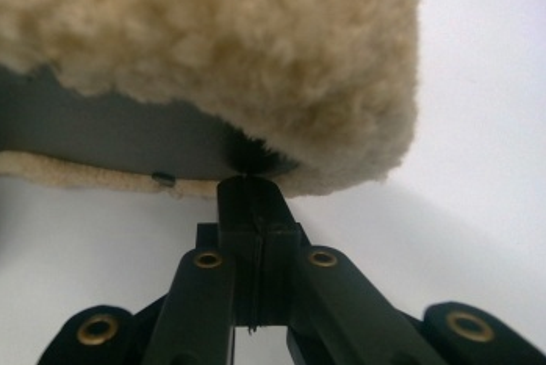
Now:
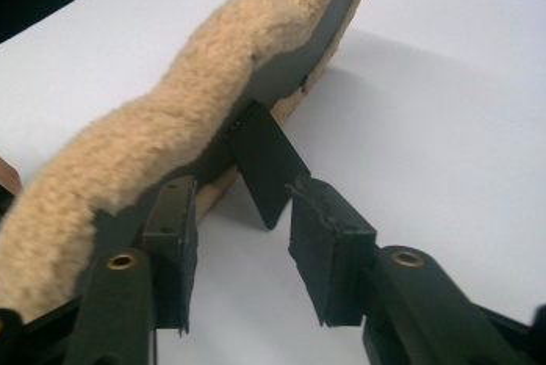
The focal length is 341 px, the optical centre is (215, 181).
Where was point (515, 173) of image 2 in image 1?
[446, 158]
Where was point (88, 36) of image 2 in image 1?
out of view
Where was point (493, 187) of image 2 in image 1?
[422, 178]
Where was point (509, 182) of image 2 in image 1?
[439, 171]
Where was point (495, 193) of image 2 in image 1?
[424, 187]
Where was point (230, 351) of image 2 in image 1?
out of view
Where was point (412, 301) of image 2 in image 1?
on the gripper
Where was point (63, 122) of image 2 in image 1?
out of view
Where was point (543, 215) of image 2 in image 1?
[477, 218]
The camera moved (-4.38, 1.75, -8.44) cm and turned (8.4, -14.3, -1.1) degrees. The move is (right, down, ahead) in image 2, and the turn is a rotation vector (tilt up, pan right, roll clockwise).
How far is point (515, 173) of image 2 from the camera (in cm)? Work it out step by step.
Match in image 1: (446, 158)
Lens distortion: small
Without the rotation = (446, 158) rotated by (-8.4, 14.3, 1.1) degrees = (600, 215)
Parallax in x = 600 - 515 = 85 px
Pixels from centre = 600 - 215 = 385 px
Depth = (focal length * move right - pixels from centre * move ahead) / parallax = (341 * (-4.38) - 385 * (-8.44)) / 85 = (-1493.58 - (-3249.4)) / 85 = 1755.82 / 85 = 20.7 cm
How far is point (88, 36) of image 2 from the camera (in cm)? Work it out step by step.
Match in image 1: out of view, so can't triangulate
Depth ≈ 40.9 cm
